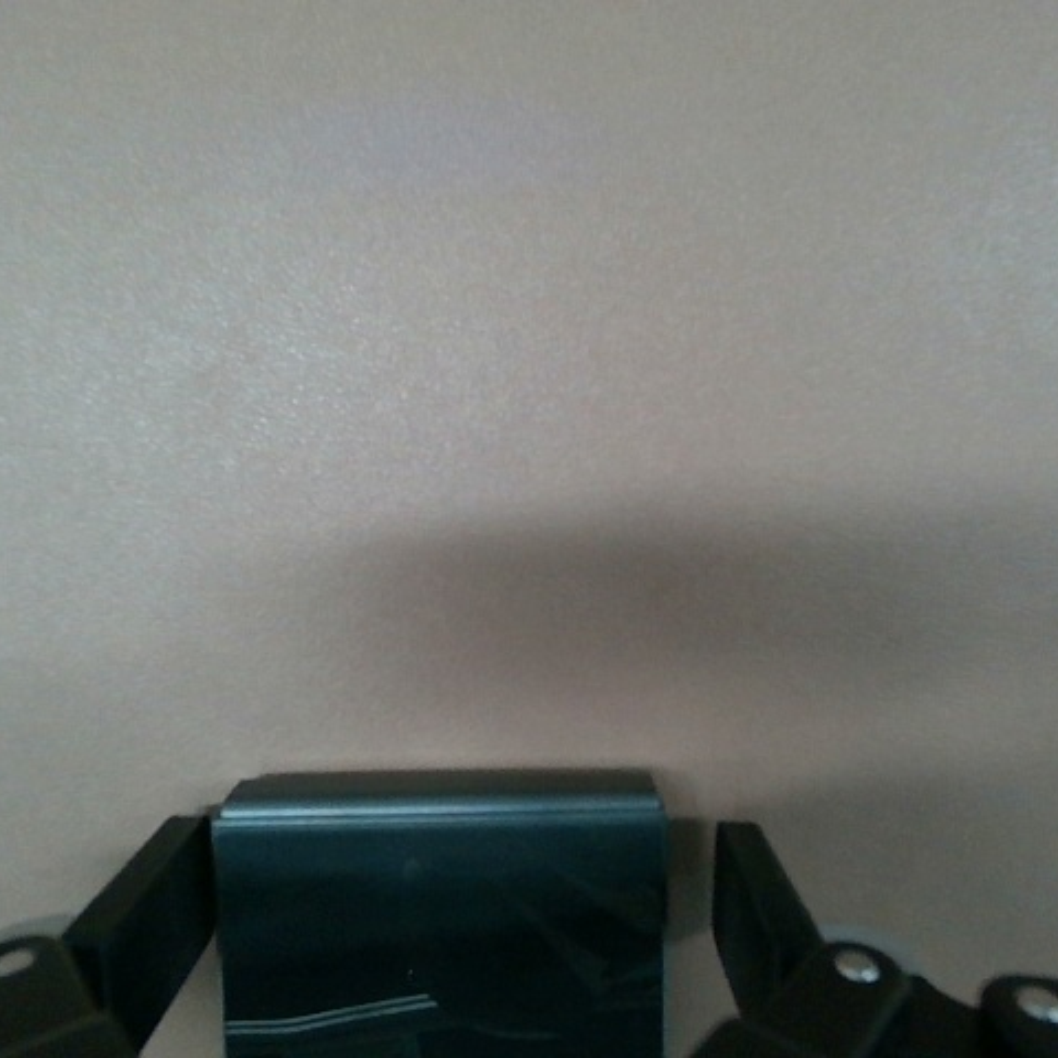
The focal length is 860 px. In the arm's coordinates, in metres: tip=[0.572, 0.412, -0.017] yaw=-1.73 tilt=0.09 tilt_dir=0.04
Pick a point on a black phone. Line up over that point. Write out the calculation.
Black phone: pixel (446, 904)
Spot straight below the gripper: (471, 842)
Gap right in the image ≈ -0.002 m
Gap up in the image ≈ 0.004 m
Image right, in the arm's axes = (cos(yaw), sin(yaw)) = (cos(-1.73), sin(-1.73)) = (-0.159, -0.987)
Image up, in the arm's axes = (-sin(yaw), cos(yaw)) = (0.987, -0.159)
Move = gap right × image right + gap up × image up = -0.002 × (-0.159, -0.987) + 0.004 × (0.987, -0.159) = (0.004, 0.001) m
Target = tip + move = (0.572, 0.412) + (0.004, 0.001) = (0.576, 0.413) m
Length of the move = √(0.004² + 0.001²) = 0.004 m
Lined up to begin with (within 0.02 m)? 0.004 < 0.02, so yes
